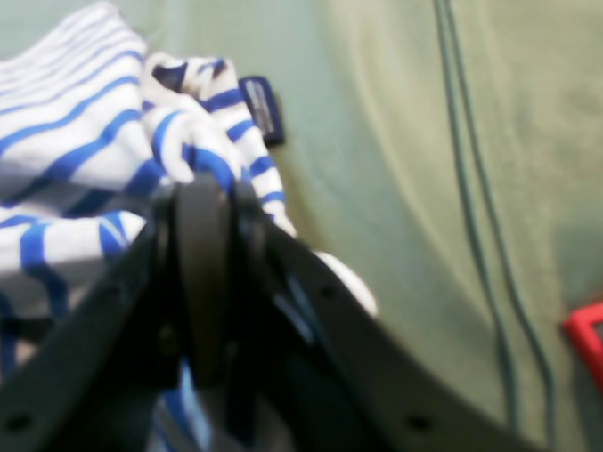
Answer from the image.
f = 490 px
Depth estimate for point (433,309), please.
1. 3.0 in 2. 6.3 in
2.
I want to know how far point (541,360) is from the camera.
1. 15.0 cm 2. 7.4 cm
1.
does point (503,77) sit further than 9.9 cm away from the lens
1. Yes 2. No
1.
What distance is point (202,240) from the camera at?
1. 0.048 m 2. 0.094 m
2.
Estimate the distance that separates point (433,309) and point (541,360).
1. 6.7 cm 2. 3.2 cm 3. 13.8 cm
2.
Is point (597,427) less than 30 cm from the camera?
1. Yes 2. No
1.
